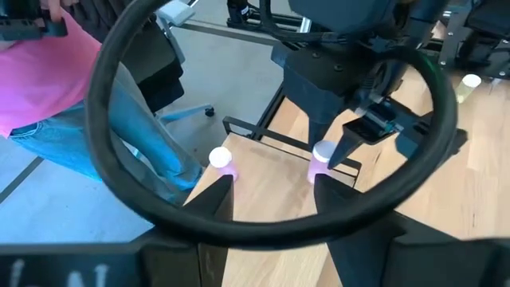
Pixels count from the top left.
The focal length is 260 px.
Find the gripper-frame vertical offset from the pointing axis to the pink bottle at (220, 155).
74 mm down
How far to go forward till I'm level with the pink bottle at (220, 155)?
196 mm
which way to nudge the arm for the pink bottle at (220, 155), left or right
left
